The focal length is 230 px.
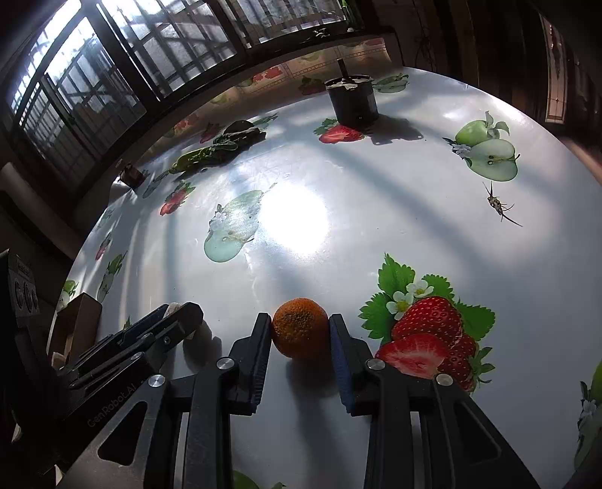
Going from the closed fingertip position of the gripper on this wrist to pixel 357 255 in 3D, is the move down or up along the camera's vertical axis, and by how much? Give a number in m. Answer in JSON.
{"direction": "up", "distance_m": 0.039}

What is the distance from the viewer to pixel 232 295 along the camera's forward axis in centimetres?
17.0

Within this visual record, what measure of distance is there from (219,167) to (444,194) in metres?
0.30

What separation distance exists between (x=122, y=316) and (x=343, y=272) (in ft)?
0.85

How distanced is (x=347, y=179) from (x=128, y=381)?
216 millimetres

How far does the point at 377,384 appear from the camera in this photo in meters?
0.07

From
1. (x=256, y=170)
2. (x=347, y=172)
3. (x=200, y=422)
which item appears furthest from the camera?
(x=256, y=170)

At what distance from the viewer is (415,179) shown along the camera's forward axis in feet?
0.55

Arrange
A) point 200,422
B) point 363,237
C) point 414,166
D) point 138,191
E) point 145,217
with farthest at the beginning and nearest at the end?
1. point 138,191
2. point 145,217
3. point 414,166
4. point 363,237
5. point 200,422

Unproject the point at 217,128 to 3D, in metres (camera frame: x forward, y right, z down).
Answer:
(0.472, -0.194, -0.319)

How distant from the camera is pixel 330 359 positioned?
11.9 centimetres

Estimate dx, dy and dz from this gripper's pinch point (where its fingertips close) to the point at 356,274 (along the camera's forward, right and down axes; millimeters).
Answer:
(14, 36, -27)

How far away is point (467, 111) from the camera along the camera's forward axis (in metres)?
0.17

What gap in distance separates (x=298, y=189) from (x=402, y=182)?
9.6cm

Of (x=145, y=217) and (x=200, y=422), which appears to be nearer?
(x=200, y=422)

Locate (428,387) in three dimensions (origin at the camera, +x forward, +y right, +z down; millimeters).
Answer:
(66, 49, 48)

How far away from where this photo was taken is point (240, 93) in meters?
0.44

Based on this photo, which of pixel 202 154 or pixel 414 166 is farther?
pixel 202 154

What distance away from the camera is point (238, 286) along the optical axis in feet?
0.57

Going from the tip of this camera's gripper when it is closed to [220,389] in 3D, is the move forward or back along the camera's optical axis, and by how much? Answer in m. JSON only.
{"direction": "back", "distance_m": 0.065}

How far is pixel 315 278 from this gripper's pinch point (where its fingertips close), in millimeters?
35

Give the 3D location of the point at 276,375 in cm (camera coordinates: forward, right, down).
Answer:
(12.4, -1.2, 6.8)

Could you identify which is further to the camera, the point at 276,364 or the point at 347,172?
the point at 347,172

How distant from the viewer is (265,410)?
0.11 m

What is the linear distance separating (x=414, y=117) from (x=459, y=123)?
6.4 cm

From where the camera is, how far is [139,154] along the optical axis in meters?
1.06

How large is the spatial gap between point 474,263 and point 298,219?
13.8 centimetres
